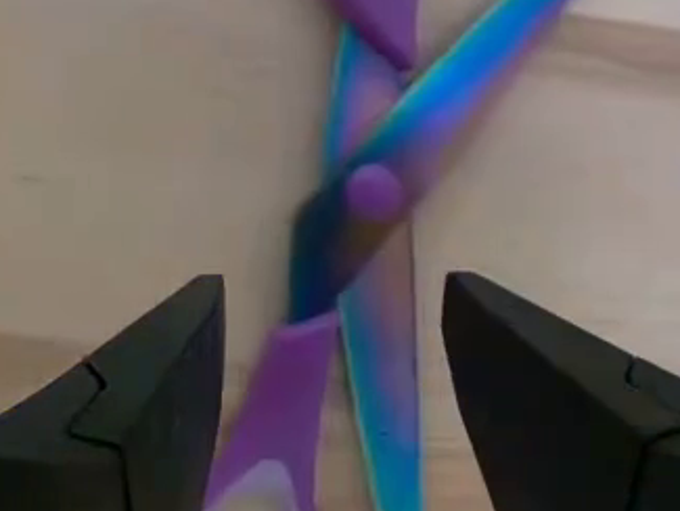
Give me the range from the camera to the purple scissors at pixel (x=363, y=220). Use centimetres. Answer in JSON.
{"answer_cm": 12.9}
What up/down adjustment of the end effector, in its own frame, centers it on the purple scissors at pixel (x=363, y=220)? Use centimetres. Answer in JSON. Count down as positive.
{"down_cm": -0.6}
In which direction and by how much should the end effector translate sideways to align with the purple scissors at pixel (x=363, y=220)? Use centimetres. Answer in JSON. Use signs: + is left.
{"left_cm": -0.4}
